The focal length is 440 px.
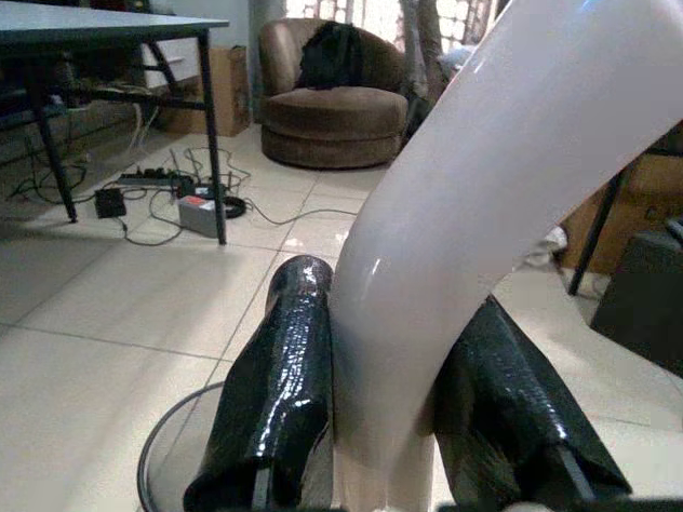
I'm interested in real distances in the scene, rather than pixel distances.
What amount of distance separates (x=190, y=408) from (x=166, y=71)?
85.5cm

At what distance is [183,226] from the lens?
1.427 metres

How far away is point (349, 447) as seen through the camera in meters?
0.076

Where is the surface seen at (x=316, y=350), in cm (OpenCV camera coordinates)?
(-0.4, 1.3, 6.2)

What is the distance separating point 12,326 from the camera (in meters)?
0.976

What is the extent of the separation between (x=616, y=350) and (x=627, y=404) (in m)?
0.170

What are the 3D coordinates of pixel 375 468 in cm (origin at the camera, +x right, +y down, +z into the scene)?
(0.6, 3.8, 7.8)

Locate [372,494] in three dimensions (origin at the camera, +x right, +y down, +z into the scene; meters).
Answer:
(0.006, 0.045, 0.083)

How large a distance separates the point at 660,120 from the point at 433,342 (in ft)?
0.207

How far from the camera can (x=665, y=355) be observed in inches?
38.76

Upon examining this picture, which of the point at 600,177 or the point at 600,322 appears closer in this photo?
the point at 600,177

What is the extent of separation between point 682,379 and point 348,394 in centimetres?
119.5

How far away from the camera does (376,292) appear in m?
0.061

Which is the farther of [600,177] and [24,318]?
[24,318]

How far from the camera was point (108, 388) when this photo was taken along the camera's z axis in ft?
2.811

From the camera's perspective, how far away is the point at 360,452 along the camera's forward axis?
0.250ft

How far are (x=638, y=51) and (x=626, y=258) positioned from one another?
1.107 metres

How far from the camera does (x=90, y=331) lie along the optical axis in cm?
98.0

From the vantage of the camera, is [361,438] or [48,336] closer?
[361,438]

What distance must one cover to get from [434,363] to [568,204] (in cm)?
3.7

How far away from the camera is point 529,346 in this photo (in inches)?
2.71
